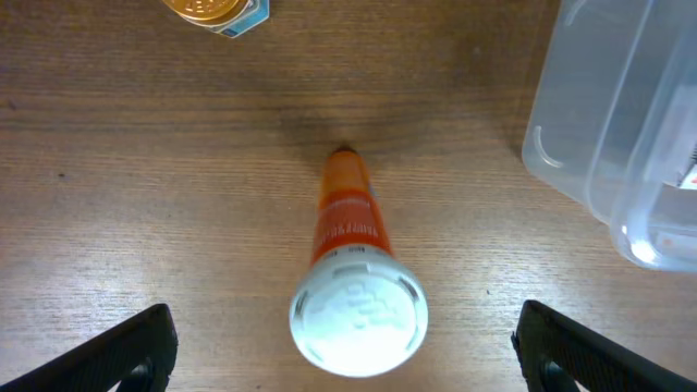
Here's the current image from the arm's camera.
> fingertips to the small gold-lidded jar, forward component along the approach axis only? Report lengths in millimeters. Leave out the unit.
93
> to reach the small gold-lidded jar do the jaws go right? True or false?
False.
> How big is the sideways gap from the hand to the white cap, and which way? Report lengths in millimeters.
right by 3
